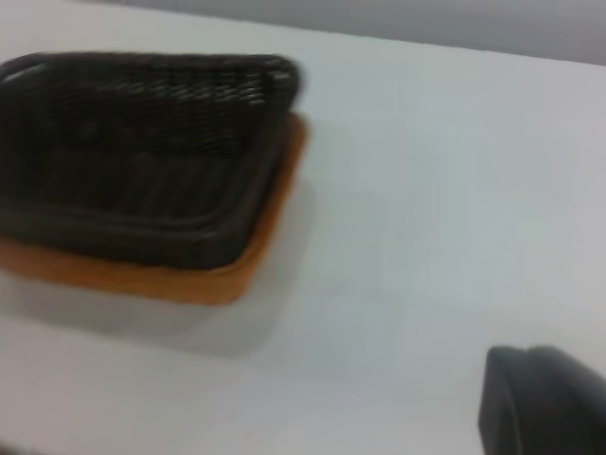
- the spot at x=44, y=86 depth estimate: 49.8 cm.
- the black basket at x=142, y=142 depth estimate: 51.5 cm.
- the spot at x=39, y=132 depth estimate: 51.7 cm.
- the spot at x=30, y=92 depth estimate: 49.5 cm.
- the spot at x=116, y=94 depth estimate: 48.9 cm.
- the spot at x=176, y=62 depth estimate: 46.4 cm.
